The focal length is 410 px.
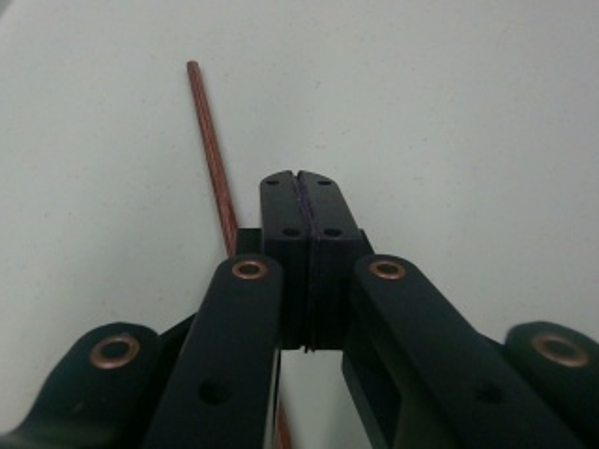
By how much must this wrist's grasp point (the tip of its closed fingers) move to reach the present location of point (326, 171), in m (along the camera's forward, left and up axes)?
(0.035, -0.012, 0.014)

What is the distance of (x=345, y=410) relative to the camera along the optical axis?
11.8 cm

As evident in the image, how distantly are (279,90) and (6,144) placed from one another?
0.10 m

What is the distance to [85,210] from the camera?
0.14 m

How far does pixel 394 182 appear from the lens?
0.468 ft

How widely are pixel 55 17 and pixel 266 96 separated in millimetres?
97

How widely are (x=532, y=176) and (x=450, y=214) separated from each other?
1.29 inches

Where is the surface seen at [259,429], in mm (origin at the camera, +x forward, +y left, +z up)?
(46, 5, -24)

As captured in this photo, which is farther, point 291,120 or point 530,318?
point 291,120

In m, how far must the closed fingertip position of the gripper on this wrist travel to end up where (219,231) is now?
0.04

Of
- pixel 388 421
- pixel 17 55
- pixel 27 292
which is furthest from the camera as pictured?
pixel 17 55

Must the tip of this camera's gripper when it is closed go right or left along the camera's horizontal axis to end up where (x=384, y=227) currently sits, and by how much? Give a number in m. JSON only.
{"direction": "right", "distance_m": 0.031}

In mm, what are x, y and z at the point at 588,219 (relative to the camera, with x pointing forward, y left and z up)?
(140, -95, 2)

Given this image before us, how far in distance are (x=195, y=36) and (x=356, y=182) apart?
0.290ft

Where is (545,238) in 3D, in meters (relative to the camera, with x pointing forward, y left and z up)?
(0.137, -0.079, -0.005)

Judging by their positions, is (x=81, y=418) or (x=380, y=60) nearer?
(x=81, y=418)

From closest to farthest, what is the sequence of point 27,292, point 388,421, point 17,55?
point 388,421 → point 27,292 → point 17,55

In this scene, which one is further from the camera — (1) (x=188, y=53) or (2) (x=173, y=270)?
(1) (x=188, y=53)

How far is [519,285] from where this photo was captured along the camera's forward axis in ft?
0.43

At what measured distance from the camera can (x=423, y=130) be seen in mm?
149

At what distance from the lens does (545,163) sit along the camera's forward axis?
0.15 m

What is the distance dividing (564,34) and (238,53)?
0.13m

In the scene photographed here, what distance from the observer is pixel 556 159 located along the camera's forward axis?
14.7cm

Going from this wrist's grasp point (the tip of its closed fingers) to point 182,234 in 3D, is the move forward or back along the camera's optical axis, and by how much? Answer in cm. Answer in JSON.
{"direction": "forward", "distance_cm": 2.6}

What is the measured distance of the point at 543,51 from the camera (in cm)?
16.2

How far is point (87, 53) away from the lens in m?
0.16
